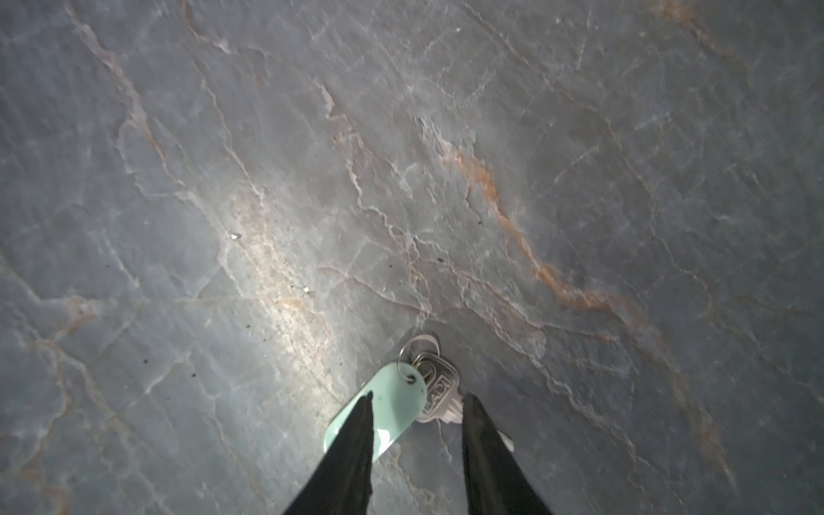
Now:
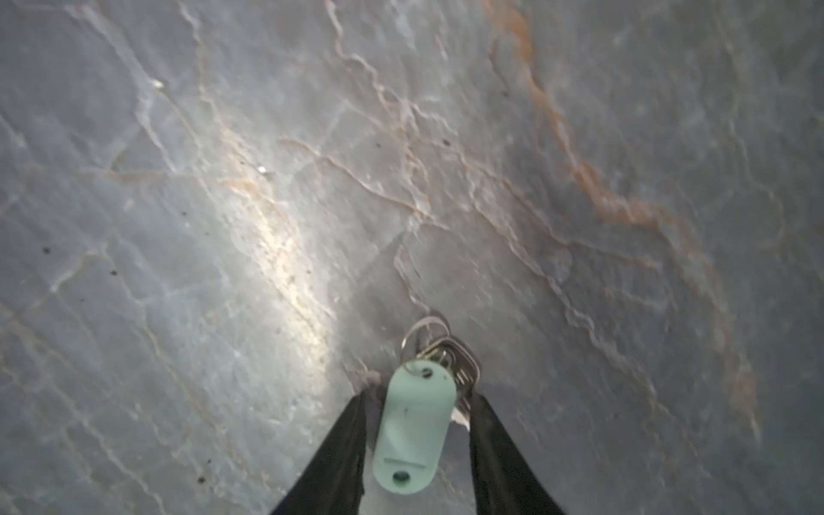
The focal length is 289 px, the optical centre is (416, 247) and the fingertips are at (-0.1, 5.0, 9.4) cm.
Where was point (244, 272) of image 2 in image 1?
[292, 367]
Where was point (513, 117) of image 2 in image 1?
[487, 238]
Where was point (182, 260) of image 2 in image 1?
[245, 362]
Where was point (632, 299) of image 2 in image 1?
[600, 367]
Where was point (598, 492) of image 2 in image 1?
out of view
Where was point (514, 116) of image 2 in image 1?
[489, 237]
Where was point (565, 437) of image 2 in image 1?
[562, 492]
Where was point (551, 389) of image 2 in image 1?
[544, 449]
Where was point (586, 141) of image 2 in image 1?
[544, 250]
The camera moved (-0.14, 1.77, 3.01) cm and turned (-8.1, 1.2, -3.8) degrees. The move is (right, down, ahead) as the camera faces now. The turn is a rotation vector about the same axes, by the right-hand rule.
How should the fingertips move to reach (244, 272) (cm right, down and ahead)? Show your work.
Match in image 1: (292, 367)
Lens distortion: small, but non-square pixels can throw off triangulation
Depth ≈ 8.9 cm
Right of the camera = (x - centre x) × depth / focal length = (244 - 416) × 8.9 / 289 = -5.3 cm
Down from the camera = (y - centre y) × depth / focal length = (272 - 247) × 8.9 / 289 = 0.8 cm
Offset = (right, down, depth) - fingertips = (-5.3, 0.8, 8.9) - (-0.1, 5.0, 9.4) = (-5.2, -4.2, -0.5) cm
Would the fingertips close on that exact spot? no
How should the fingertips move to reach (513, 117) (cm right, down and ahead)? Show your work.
Match in image 1: (487, 238)
Lens distortion: small, but non-square pixels can throw off triangulation
Depth ≈ 8.4 cm
Right of the camera ≈ 2.8 cm
Down from the camera ≈ -3.5 cm
Offset = (right, down, depth) - fingertips = (2.8, -3.5, 8.4) - (-0.1, 5.0, 9.4) = (2.9, -8.5, -1.0) cm
Would the fingertips close on that exact spot? no
